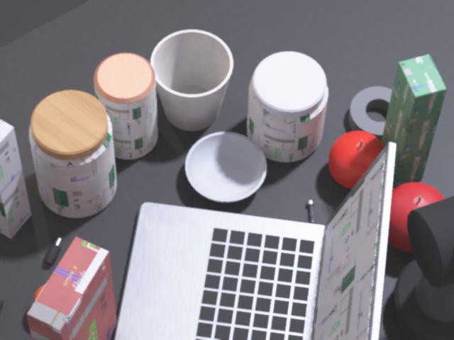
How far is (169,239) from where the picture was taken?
153.0 cm

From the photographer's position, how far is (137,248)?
1523 millimetres

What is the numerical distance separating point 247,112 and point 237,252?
163mm

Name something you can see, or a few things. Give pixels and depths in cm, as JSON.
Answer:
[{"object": "plug", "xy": [53, 252], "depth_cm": 151.8}, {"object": "jar", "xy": [73, 154], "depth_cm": 144.2}]

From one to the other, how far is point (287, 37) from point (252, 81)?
0.16m

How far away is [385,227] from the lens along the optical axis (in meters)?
1.34

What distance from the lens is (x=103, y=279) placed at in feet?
4.49

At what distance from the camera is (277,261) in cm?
151.9

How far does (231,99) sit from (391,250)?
0.863 ft

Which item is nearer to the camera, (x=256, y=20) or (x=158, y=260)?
(x=158, y=260)

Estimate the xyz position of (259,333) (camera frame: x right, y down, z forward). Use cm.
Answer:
(3.4, 17.1, 147.3)

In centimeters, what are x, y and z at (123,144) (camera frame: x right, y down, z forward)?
(-11.5, -2.9, 156.2)

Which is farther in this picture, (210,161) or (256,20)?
(256,20)

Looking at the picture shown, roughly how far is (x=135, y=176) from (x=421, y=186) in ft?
1.05

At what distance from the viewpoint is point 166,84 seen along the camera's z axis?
1.62 meters

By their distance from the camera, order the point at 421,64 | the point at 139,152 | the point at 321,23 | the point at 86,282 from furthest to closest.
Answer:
the point at 321,23, the point at 139,152, the point at 421,64, the point at 86,282

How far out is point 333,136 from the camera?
5.305ft

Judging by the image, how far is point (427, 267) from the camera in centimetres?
136.5
